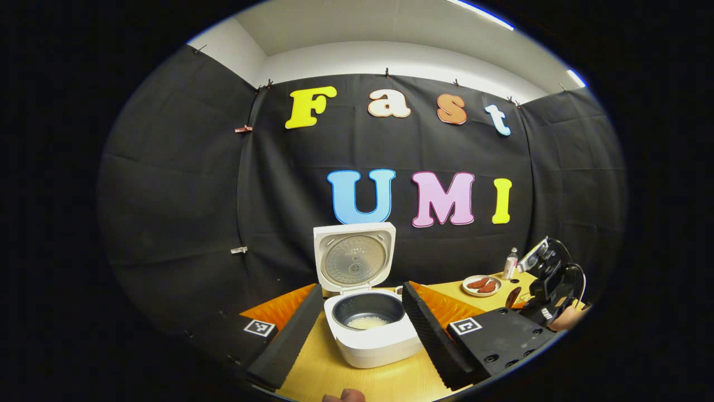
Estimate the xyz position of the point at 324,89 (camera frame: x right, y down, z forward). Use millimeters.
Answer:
(-194, -785, 855)

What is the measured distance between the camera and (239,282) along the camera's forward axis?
2.340ft

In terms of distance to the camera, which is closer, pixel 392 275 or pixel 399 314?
pixel 399 314

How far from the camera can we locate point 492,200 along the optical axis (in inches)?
32.49

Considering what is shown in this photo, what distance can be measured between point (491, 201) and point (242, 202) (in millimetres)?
1391

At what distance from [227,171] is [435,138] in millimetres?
1109

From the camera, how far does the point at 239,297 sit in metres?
0.675

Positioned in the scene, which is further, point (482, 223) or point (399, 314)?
point (482, 223)

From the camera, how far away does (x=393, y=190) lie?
2.796 ft

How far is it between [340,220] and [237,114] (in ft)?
3.007

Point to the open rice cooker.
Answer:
(368,329)

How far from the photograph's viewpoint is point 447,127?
82.9 centimetres

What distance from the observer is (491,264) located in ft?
2.705

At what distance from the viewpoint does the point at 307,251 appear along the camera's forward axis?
86.9 centimetres

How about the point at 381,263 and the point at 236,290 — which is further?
the point at 236,290

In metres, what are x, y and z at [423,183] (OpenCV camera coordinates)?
(0.331, -0.116, 0.839)

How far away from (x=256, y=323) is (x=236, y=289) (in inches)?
37.50

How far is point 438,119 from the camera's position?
0.830 meters
